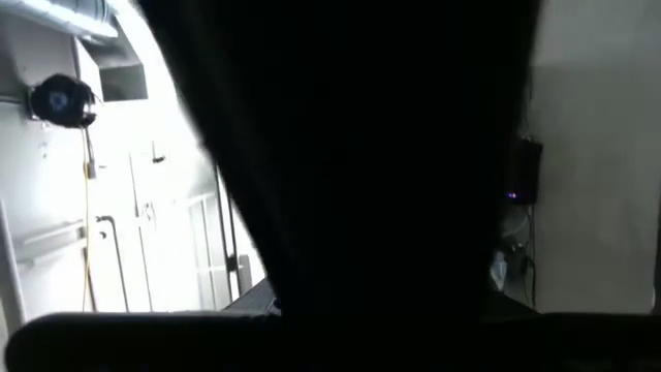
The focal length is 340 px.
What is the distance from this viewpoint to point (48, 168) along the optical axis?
2.228 metres

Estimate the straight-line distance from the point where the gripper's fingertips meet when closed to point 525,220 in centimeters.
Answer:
287.0

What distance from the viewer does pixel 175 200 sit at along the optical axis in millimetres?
3524

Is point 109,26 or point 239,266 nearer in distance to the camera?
point 109,26

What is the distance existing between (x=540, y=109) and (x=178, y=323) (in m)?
2.795

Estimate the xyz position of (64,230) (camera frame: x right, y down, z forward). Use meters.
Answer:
(-1.870, 0.293, 2.309)

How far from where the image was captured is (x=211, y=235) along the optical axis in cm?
384.8

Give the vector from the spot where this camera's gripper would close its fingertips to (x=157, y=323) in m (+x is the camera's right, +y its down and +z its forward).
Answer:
(-0.029, -0.005, -0.074)

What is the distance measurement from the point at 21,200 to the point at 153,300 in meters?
1.534

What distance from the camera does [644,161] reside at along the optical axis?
5.281ft

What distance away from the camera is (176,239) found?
3.508 metres

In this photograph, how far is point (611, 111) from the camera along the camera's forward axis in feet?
5.797

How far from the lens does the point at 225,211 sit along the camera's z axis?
3.003 m

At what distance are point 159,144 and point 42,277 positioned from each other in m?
1.641

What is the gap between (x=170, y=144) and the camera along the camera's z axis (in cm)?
350.7

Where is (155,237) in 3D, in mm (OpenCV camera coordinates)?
(-1720, 468, 3232)

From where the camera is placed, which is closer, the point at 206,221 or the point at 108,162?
the point at 108,162

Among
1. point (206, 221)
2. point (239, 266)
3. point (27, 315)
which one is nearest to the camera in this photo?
point (27, 315)

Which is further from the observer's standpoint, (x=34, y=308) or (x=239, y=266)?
(x=239, y=266)

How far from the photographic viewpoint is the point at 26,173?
81.86 inches

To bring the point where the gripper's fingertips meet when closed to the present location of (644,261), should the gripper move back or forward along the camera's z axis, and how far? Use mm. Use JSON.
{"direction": "forward", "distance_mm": 1534}

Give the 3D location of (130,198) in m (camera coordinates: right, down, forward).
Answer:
(-1.797, 0.089, 2.958)

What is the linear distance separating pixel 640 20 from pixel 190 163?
3.750m

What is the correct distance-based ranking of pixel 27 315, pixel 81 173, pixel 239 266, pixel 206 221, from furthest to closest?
pixel 206 221 > pixel 239 266 > pixel 81 173 > pixel 27 315

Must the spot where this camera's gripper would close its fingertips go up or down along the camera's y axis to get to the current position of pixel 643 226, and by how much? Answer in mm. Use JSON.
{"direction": "down", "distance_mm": 168}

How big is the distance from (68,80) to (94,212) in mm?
995

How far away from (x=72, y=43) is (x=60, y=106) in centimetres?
57.4
